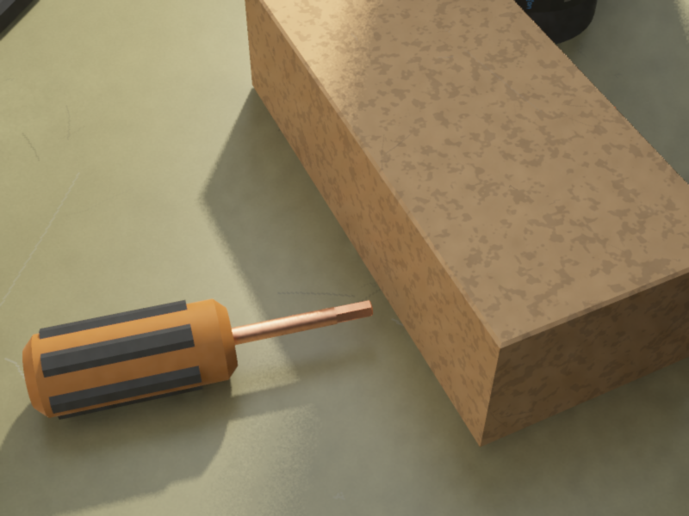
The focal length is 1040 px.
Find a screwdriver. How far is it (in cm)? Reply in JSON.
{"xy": [148, 353], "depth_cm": 25.9}
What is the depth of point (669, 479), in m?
0.260
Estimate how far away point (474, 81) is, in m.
0.288
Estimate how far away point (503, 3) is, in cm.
31.1
